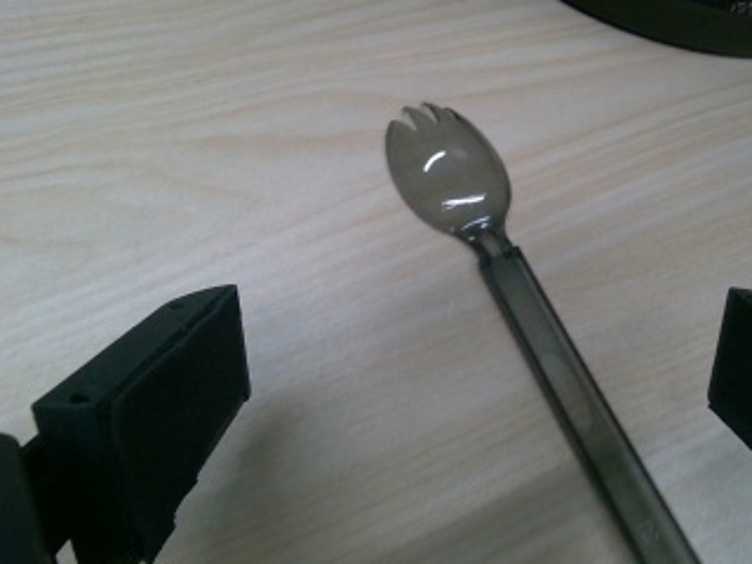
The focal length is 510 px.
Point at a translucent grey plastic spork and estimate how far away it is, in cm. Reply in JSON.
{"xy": [445, 163], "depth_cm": 13.8}
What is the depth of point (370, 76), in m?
0.156
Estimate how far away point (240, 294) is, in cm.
11.9
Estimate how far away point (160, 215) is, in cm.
12.6
